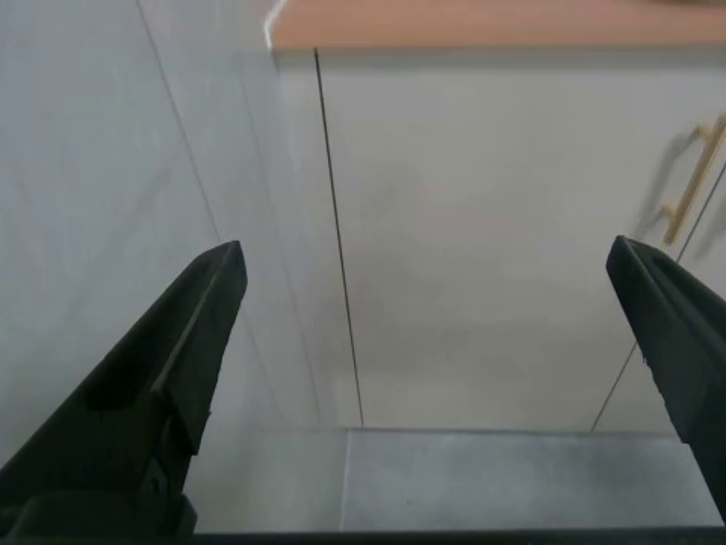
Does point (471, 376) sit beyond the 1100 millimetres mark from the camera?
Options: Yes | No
No
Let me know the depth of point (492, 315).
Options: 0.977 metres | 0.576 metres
0.576 metres
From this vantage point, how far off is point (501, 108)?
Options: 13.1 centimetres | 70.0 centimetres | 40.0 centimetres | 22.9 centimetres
40.0 centimetres
